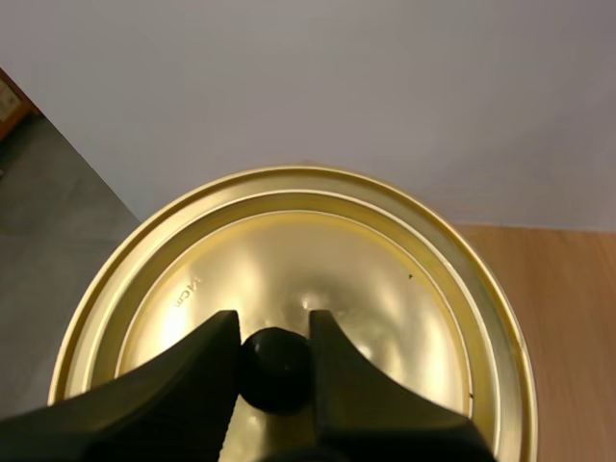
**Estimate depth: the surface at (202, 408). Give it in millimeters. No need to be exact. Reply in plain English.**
Roughly 90 millimetres.

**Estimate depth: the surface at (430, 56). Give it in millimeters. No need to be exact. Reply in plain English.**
Roughly 345 millimetres.

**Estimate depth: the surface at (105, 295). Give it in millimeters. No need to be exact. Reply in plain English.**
Roughly 148 millimetres.

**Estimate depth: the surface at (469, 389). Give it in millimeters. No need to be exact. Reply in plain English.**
Roughly 136 millimetres.

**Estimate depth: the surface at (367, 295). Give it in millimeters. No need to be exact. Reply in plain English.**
Roughly 153 millimetres.

